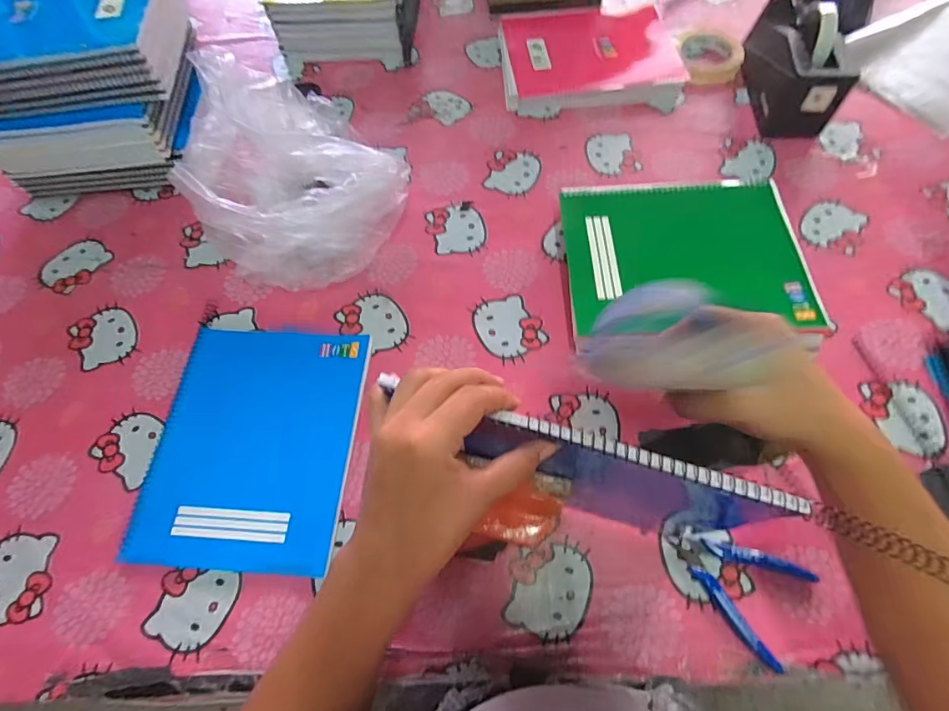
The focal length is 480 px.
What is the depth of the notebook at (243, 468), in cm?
48.7
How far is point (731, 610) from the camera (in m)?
0.402
